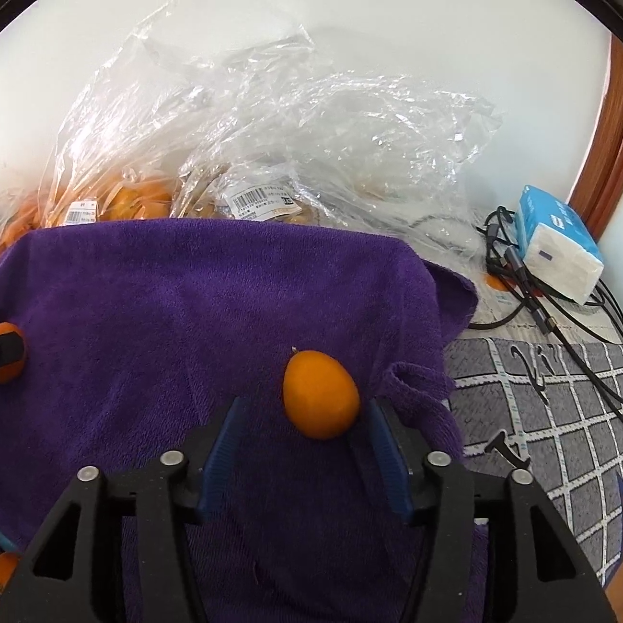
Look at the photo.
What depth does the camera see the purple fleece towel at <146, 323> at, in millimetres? 159 millimetres
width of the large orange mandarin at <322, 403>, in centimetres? 3.2 centimetres
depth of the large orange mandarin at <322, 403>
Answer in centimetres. 11.4 centimetres
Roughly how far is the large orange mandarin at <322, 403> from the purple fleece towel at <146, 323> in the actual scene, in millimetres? 116 millimetres
